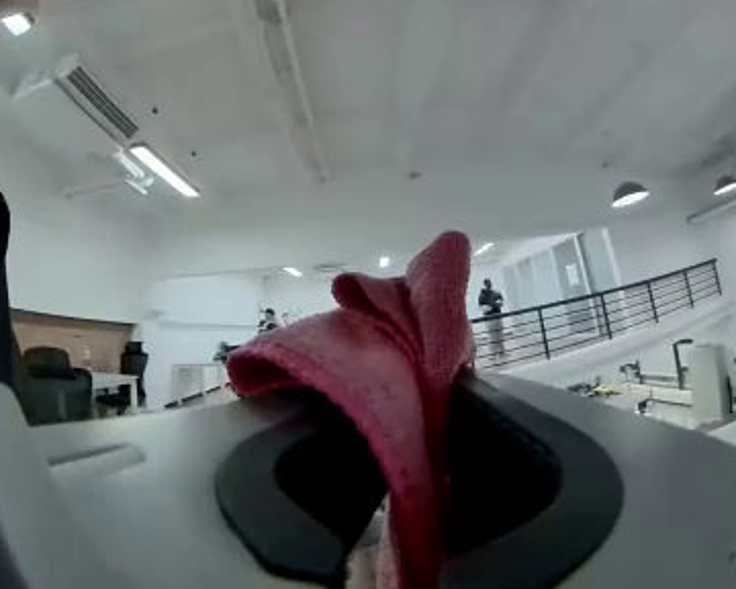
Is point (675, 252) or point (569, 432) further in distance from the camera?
point (675, 252)

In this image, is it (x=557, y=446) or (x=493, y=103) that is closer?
(x=557, y=446)

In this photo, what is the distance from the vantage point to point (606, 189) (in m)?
3.62

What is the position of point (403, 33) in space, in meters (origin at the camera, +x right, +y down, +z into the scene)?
(0.197, -2.061, 1.887)

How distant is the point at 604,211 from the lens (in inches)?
145.21

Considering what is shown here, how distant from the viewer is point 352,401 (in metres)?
0.09

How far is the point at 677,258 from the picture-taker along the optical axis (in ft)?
11.82

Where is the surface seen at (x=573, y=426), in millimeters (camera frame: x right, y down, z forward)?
(50, 37, 68)

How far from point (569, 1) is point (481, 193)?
2.65 m

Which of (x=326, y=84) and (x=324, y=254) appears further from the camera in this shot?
(x=324, y=254)

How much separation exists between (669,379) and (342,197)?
7.40 metres

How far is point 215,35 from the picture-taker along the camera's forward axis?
181.3cm

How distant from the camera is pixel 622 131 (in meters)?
2.71

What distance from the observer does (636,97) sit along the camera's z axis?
83.12 inches

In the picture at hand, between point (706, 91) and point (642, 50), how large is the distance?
134.6 cm

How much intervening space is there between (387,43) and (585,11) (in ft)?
5.75

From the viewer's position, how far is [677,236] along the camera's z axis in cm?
361.5
